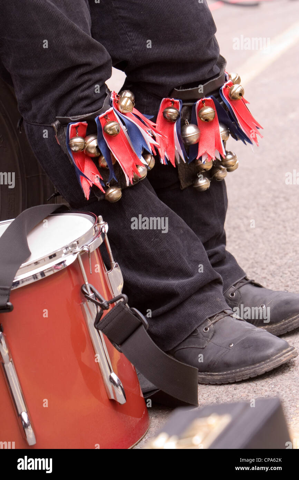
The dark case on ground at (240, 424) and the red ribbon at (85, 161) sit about 0.6 m from each other.
